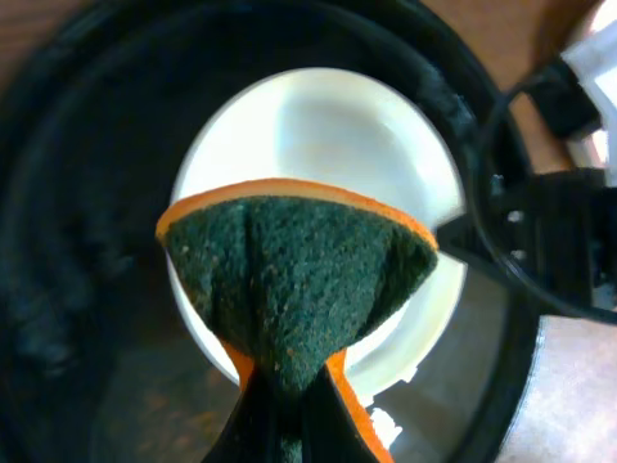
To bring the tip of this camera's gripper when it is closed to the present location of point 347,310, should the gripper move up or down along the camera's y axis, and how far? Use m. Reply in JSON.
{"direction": "up", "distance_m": 0.019}

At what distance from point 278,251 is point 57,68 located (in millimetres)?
171

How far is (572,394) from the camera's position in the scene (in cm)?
36.5

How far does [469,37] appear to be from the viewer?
0.318 metres

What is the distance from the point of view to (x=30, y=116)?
182 millimetres

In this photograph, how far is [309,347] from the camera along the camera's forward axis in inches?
3.05

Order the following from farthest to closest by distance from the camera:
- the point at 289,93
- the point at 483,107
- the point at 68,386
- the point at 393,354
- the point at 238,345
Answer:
1. the point at 483,107
2. the point at 393,354
3. the point at 289,93
4. the point at 68,386
5. the point at 238,345

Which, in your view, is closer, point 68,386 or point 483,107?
point 68,386

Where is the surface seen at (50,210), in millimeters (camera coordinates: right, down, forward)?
(-120, -10, 189)

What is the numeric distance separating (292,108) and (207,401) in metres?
0.171

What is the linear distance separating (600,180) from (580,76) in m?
0.053

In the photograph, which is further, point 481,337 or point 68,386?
point 481,337

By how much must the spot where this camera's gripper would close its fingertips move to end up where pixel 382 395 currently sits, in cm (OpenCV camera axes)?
(5.2, 7.3, 17.7)

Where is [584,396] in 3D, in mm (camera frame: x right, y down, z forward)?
(243, 146, 372)

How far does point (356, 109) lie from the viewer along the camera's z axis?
0.262 metres

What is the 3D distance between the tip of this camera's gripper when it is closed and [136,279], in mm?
138

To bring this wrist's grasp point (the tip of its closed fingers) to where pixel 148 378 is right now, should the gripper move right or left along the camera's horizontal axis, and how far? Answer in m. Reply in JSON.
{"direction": "left", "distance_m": 0.077}

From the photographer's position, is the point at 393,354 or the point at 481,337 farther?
the point at 481,337

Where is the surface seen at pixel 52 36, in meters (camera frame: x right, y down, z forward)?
(-0.122, -0.093, 0.193)

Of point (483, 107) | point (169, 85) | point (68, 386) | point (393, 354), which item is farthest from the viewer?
point (483, 107)

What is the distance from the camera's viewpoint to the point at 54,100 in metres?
0.187

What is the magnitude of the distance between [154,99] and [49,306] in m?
0.113

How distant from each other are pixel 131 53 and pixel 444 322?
0.800 ft

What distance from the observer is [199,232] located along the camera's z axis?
0.079m

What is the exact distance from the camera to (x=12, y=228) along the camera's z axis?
180 mm

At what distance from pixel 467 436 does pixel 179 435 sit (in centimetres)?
20.7

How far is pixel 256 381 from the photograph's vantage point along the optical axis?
0.262 feet
